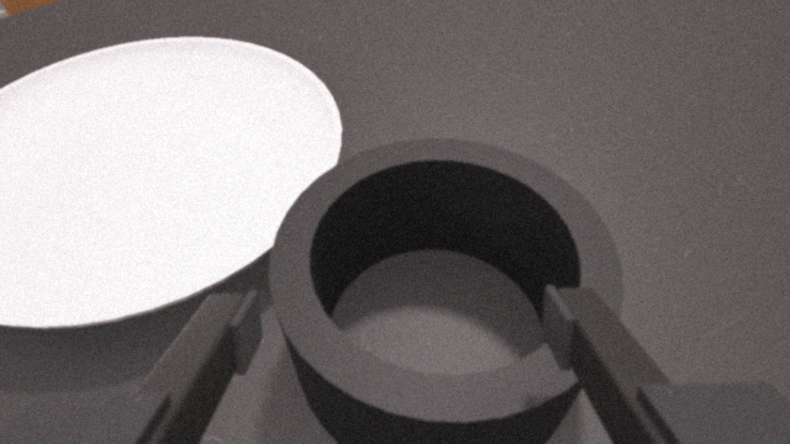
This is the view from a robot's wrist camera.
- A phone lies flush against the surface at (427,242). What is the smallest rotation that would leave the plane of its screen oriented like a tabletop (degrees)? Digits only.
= 90
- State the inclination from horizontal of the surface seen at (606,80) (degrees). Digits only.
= 0
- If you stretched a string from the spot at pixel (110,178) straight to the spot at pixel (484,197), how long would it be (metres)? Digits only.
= 0.169
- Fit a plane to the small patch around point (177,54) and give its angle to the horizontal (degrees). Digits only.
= 45
